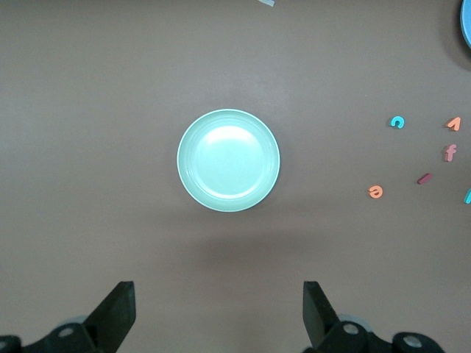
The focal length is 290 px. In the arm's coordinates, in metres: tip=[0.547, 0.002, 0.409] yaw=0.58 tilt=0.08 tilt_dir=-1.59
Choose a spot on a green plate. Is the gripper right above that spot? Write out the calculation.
Green plate: pixel (228, 159)
Going straight down, the gripper lands at: (241, 179)
Gap right in the picture ≈ -0.026 m
Gap up in the picture ≈ 0.039 m
Picture right, in the arm's axes = (cos(yaw), sin(yaw)) = (cos(0.58), sin(0.58)) = (0.836, 0.548)
Picture up, in the arm's axes = (-sin(yaw), cos(yaw)) = (-0.548, 0.836)
Move = gap right × picture right + gap up × picture up = -0.026 × (0.836, 0.548) + 0.039 × (-0.548, 0.836) = (-0.043, 0.018) m
New position = tip + move = (0.547, 0.002) + (-0.043, 0.018) = (0.504, 0.020) m
Length of the move = √((-0.043)² + 0.018²) = 0.047 m
Lined up (within 0.02 m)? 0.047 ≥ 0.02, so no
